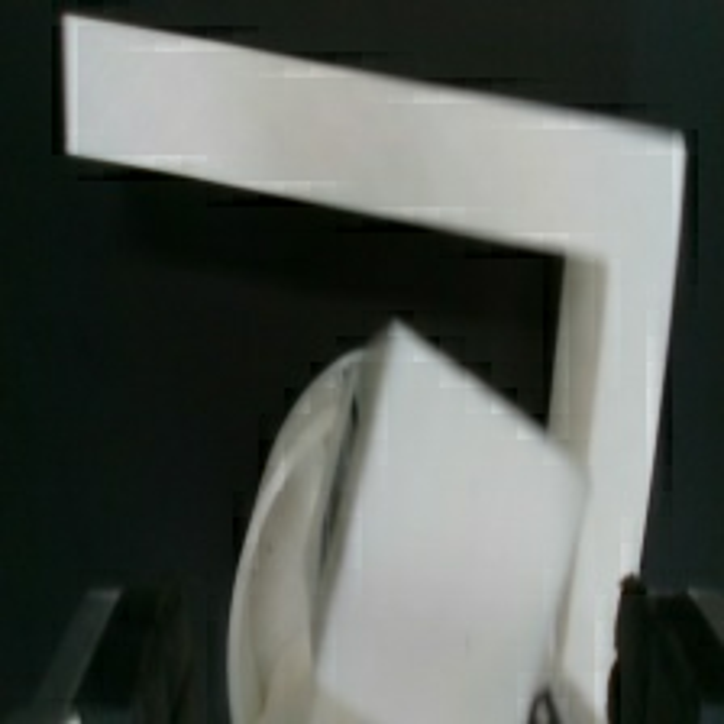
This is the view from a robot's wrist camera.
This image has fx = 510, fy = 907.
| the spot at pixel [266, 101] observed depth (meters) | 0.138 |
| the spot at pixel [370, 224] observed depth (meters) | 0.173 |
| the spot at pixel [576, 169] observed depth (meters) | 0.146 |
